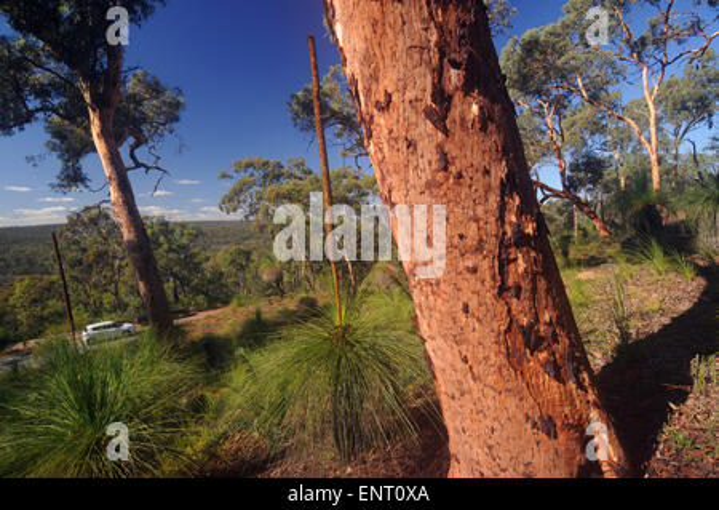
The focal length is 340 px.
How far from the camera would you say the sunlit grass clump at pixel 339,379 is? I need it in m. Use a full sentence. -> Seen from the camera, the sunlit grass clump at pixel 339,379 lies at a depth of 2.39 m.
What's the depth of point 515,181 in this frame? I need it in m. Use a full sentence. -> Seen from the camera, point 515,181 lies at a depth of 1.87 m.
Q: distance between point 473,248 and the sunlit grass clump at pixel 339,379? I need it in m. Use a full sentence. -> The estimated distance from the sunlit grass clump at pixel 339,379 to point 473,248 is 1.29 m.
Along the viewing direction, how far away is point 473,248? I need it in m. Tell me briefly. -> The z-distance from the camera to point 473,248 is 1.83 m.
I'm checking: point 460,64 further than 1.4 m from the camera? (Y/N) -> Y
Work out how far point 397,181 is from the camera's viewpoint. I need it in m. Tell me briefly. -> The depth of point 397,181 is 1.92 m.
